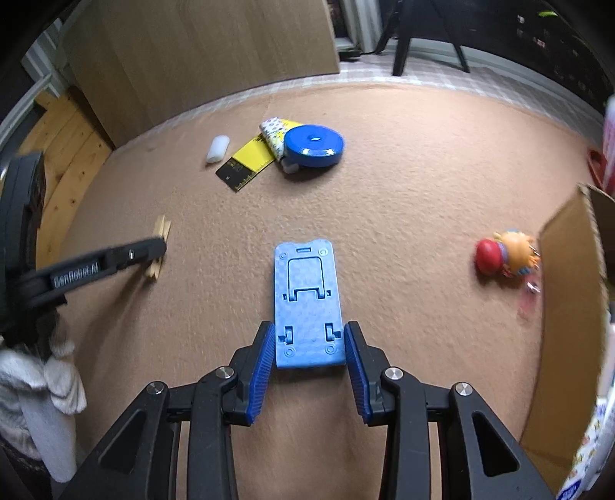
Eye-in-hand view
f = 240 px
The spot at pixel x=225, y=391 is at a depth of 7.0cm.
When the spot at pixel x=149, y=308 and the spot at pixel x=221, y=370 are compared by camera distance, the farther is the spot at pixel x=149, y=308.
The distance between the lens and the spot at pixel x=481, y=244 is 11.7cm.
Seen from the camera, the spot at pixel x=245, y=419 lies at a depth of 6.2cm.
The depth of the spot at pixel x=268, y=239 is 16.6cm.
